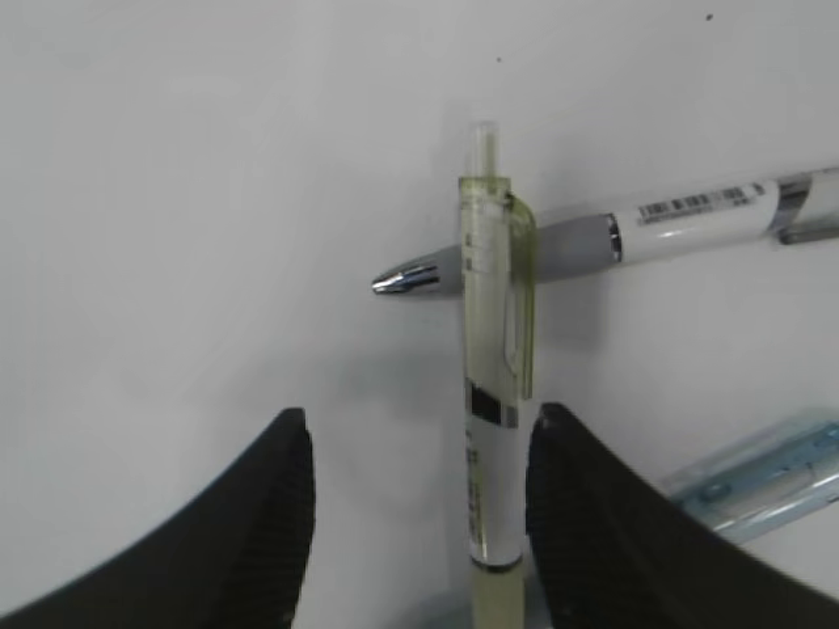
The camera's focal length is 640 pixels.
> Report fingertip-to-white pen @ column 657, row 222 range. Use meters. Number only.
0.068
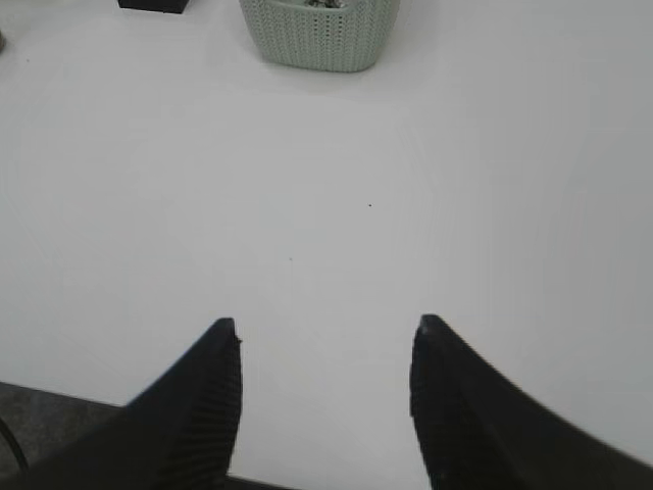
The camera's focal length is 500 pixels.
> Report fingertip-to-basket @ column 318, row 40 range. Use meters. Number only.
0.375
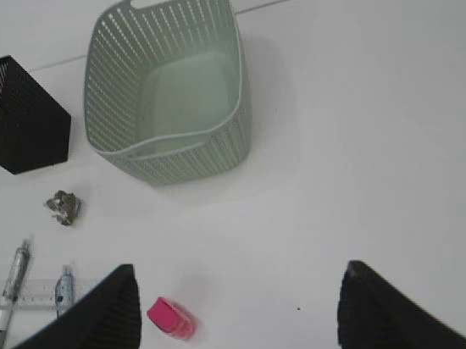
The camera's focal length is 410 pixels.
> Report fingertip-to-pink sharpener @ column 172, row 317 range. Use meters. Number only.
0.240
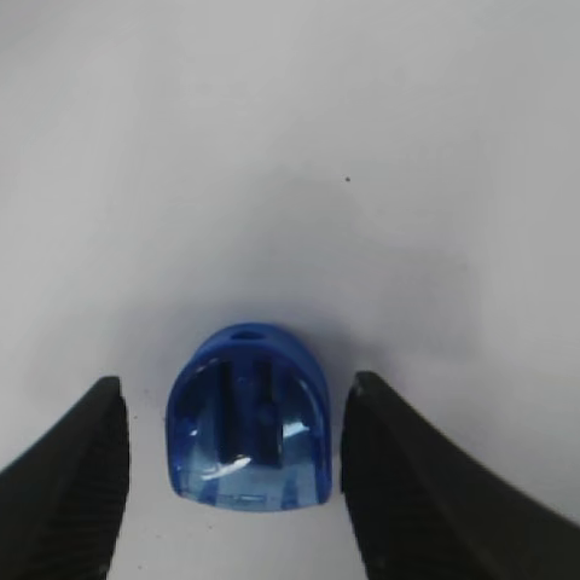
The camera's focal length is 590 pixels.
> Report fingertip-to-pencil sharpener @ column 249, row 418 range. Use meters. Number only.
0.013
